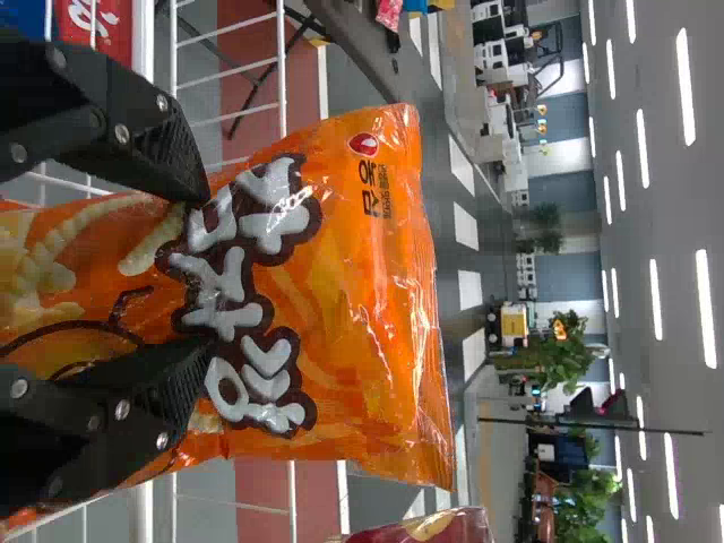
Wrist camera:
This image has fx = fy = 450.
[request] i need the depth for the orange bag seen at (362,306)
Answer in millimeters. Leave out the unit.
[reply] 162
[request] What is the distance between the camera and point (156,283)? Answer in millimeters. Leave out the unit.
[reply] 174
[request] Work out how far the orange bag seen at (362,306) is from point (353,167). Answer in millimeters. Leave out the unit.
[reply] 52
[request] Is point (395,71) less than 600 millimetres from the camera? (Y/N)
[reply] N
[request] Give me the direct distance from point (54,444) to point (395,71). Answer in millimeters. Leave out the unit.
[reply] 1442
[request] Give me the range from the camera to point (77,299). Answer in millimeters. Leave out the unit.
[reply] 178
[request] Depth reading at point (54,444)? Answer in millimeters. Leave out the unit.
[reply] 114
